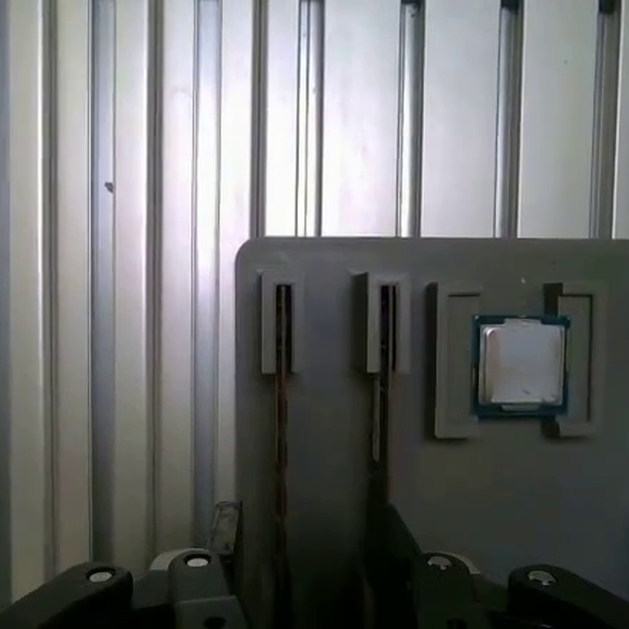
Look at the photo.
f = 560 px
In reality, the square silver processor chip is 32 millimeters wide.
From where the picture was taken, the square silver processor chip is about 203 millimeters away.
